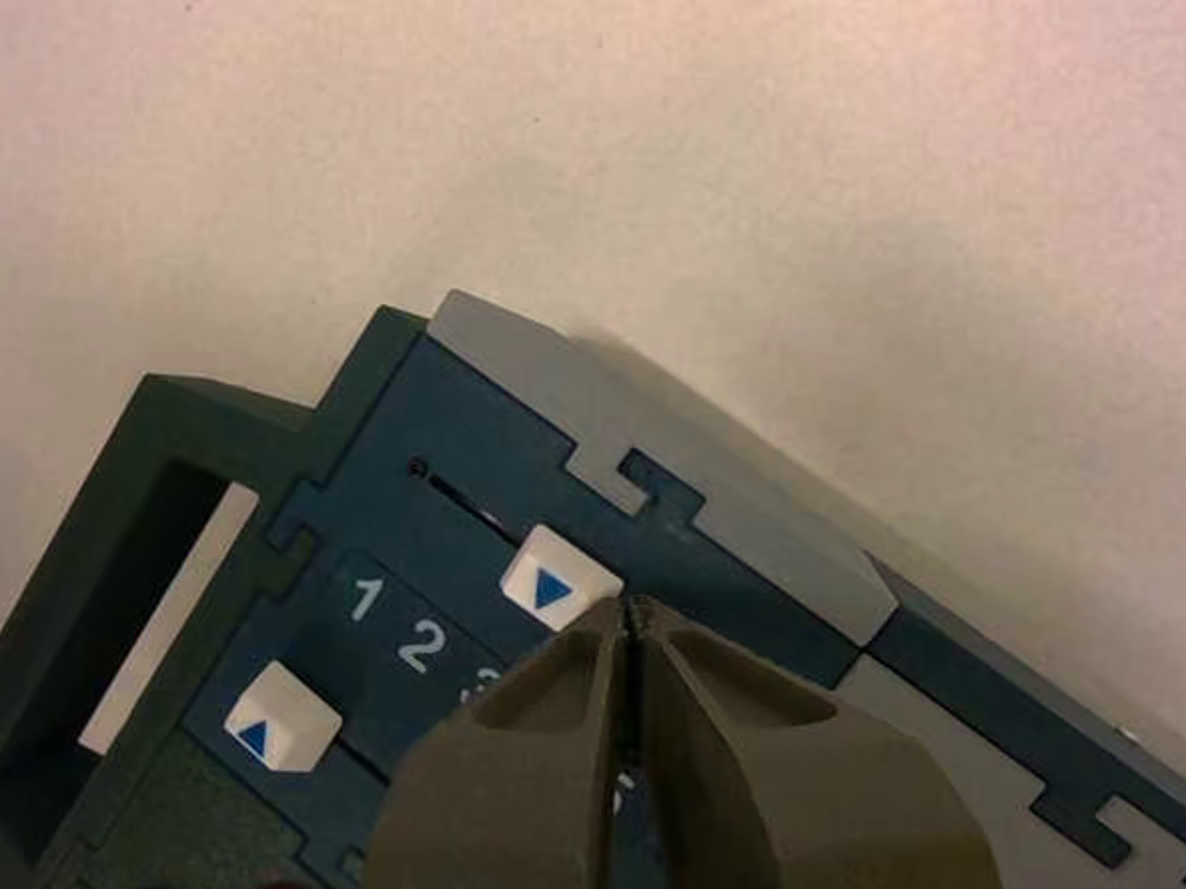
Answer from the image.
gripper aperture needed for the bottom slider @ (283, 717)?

Approximately 0.8 inches

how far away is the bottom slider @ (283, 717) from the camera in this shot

Approximately 6.3 inches

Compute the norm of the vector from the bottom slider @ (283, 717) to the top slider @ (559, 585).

Approximately 2.3 inches

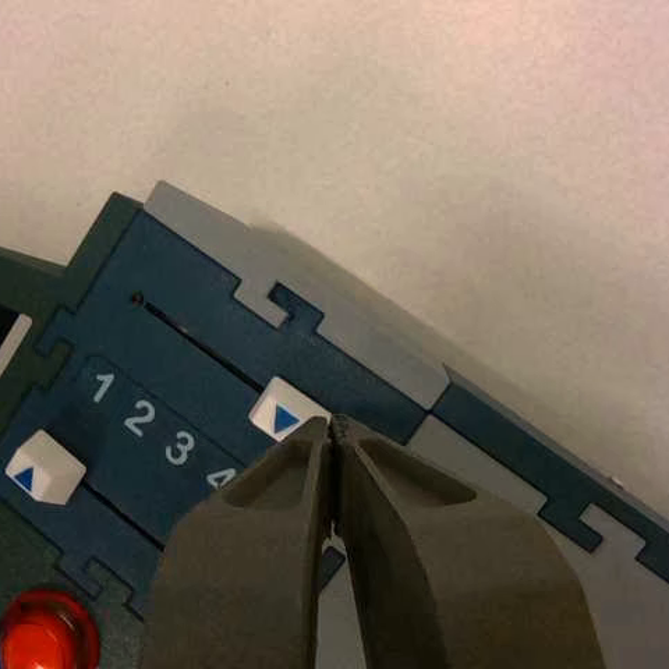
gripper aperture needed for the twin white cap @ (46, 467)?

Approximately 0.8 inches

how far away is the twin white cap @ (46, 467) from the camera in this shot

Approximately 6.5 inches

